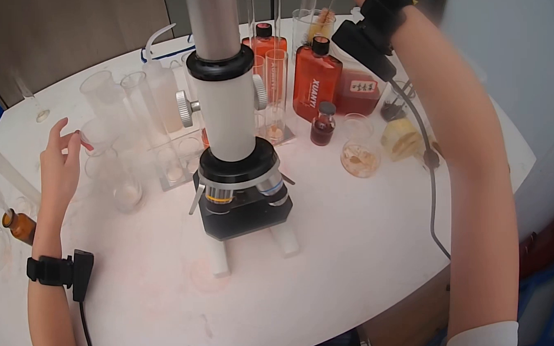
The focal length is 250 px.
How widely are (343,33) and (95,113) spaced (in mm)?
359

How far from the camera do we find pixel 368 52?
0.213 metres

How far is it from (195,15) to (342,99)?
383 mm

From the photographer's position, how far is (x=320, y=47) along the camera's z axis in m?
0.329

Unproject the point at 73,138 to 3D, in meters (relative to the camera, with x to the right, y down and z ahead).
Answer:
(-0.260, -0.044, 0.246)

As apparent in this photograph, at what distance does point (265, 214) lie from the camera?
9.52 inches

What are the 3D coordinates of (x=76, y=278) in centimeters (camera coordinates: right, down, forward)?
(-24.3, 14.0, 22.2)

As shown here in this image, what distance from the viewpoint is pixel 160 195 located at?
0.341 metres

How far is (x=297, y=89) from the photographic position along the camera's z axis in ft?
1.348

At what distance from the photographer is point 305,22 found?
444 millimetres

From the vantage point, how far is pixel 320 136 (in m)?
0.405

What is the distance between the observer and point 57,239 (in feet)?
0.697

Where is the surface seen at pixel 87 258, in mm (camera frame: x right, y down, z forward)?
(-236, 115, 242)

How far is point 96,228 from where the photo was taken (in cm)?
30.1

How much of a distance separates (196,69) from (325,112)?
272 mm

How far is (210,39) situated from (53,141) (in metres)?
0.265
